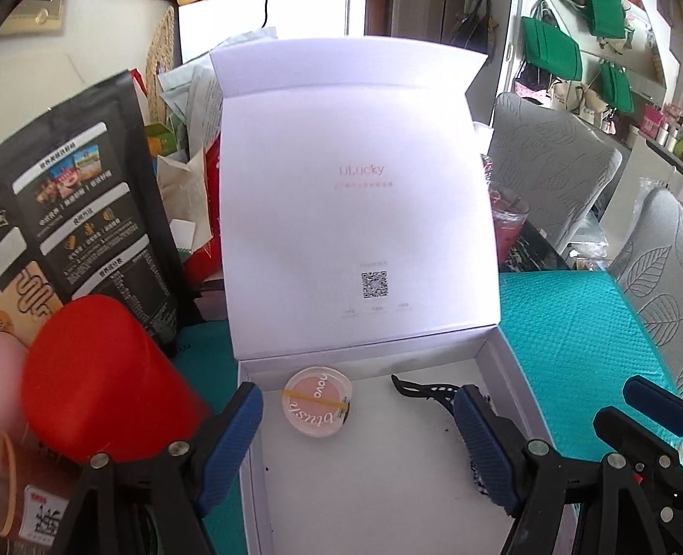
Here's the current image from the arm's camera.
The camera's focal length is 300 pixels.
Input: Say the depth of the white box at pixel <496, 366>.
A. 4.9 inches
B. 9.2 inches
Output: B
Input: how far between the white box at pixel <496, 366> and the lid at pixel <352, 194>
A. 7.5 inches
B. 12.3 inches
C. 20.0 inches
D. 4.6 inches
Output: A
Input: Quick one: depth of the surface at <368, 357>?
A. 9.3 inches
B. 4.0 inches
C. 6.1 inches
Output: A
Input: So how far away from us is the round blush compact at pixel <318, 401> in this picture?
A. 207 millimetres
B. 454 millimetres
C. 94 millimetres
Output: A
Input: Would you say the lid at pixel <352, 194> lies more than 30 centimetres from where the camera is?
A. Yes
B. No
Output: B
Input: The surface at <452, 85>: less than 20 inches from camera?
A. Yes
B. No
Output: A
